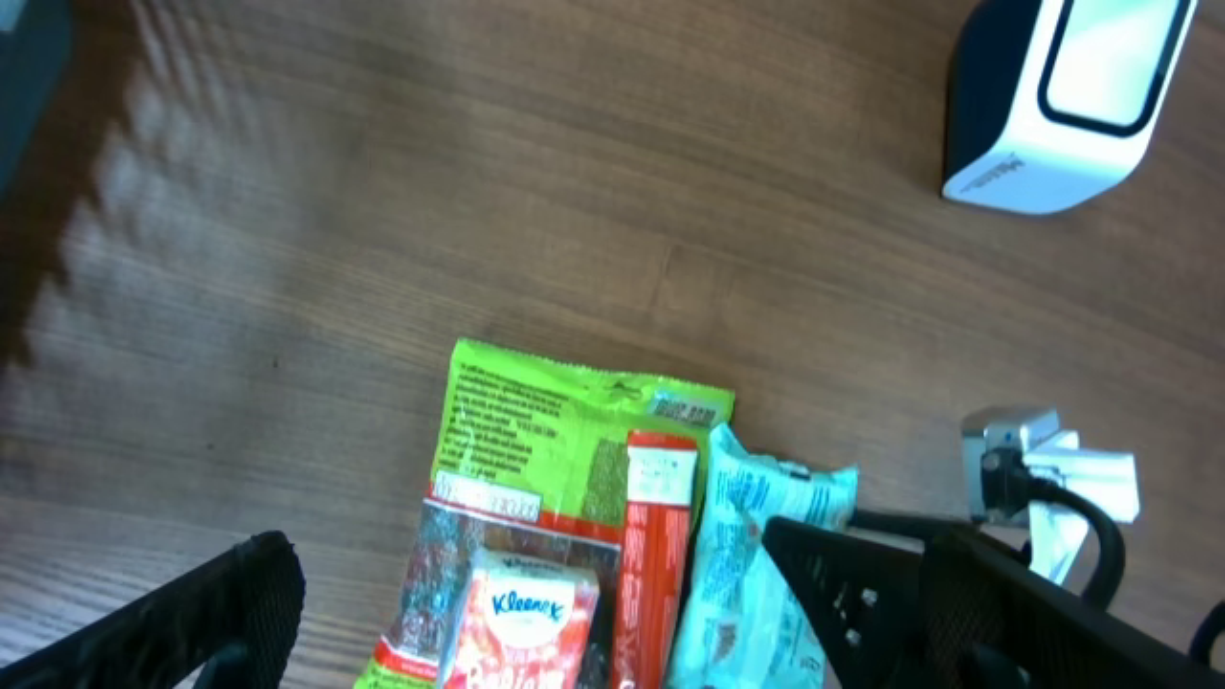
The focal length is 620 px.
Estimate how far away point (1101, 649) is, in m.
0.062
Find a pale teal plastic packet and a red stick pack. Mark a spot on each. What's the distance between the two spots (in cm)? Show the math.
Pale teal plastic packet: at (747, 647), depth ≈ 28.5 cm
Red stick pack: at (653, 538), depth ≈ 28.2 cm
Gap in the image plane ≈ 6.8 cm
Depth gap = 28.5 - 28.2 = 0.3 cm
Straight-line distance = √(gap in the image plane² + depth gap²) = √(6.8² + 0.3²) = 6.8 cm
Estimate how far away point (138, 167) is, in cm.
27.8
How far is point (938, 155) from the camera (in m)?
0.373
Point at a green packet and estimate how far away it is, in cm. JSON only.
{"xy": [542, 414], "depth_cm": 28.8}
